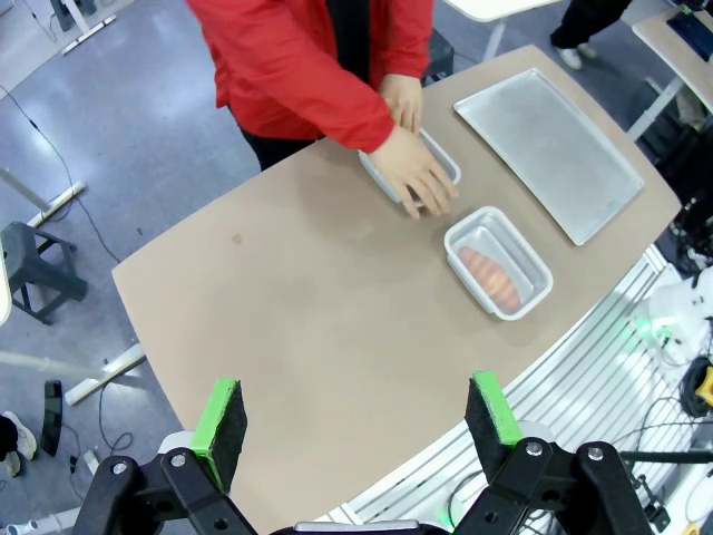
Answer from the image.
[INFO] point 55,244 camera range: 164.9 centimetres
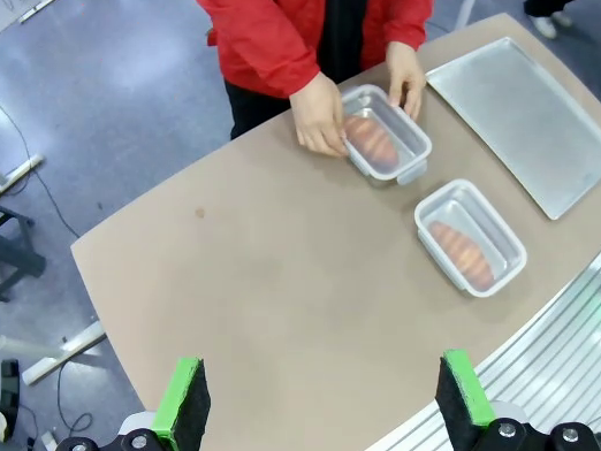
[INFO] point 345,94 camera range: 76.3 centimetres
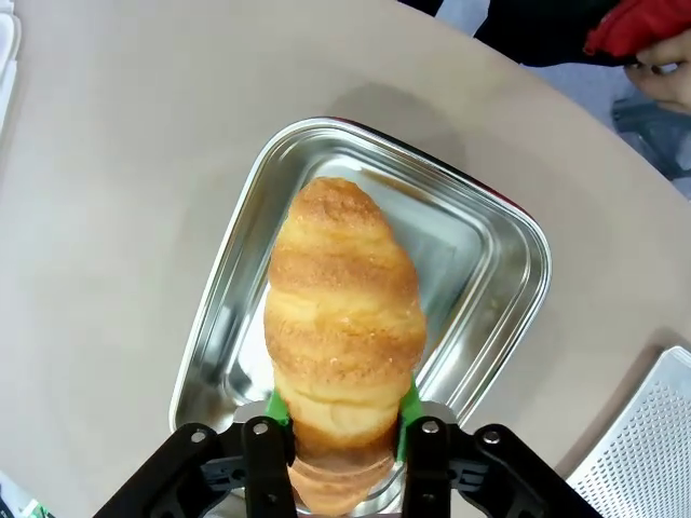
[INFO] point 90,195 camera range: 20.8 centimetres
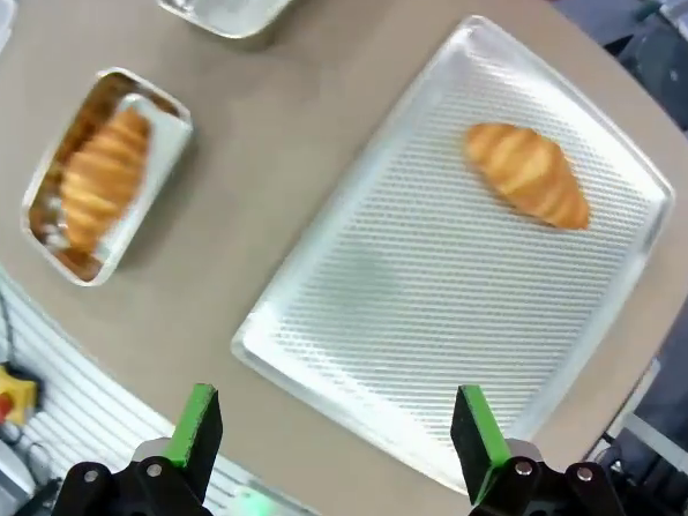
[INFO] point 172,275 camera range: 38.3 centimetres
